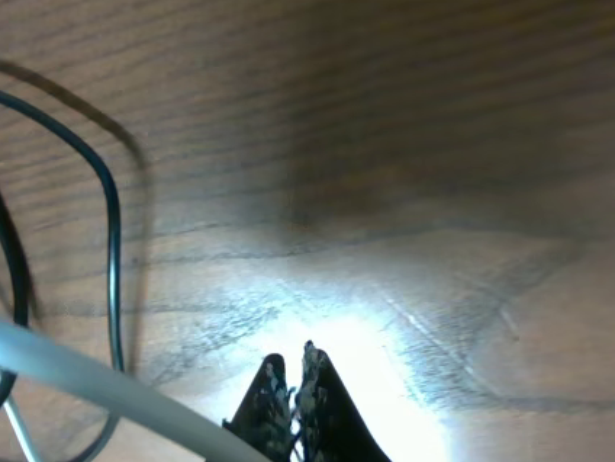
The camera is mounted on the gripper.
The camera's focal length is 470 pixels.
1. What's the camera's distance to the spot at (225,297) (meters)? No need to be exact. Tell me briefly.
The camera is separated from the spot at (225,297) by 0.14 m.
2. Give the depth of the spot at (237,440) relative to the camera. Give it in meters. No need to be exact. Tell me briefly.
The camera is separated from the spot at (237,440) by 0.06 m.
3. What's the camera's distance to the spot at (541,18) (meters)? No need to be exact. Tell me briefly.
The estimated depth of the spot at (541,18) from the camera is 0.12 m.
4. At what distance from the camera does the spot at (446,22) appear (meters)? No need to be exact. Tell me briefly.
From where the picture was taken, the spot at (446,22) is about 0.12 m away.
